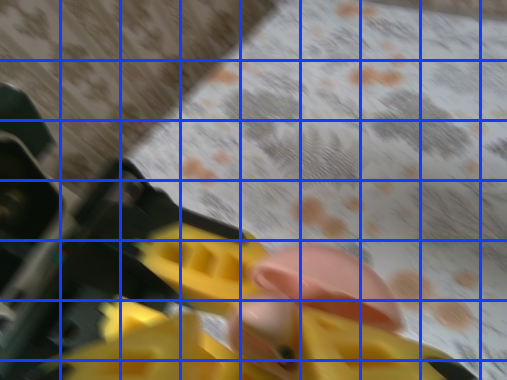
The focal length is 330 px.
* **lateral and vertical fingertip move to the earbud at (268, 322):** right by 0.5 centimetres, up by 0.9 centimetres
